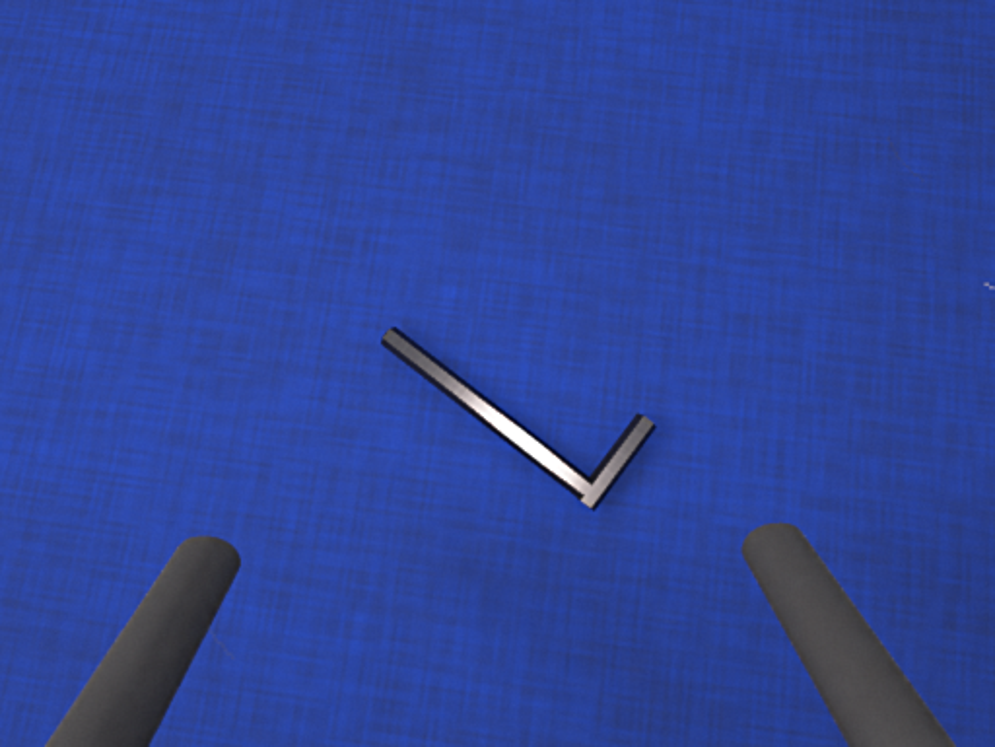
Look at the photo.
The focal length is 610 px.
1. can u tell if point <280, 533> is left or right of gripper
left
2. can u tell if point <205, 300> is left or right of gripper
left
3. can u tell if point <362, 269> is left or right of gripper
left
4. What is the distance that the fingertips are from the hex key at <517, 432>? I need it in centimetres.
approximately 4.4 centimetres
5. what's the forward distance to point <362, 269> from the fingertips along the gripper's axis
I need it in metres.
approximately 0.077 metres
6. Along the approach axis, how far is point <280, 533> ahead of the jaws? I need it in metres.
approximately 0.036 metres
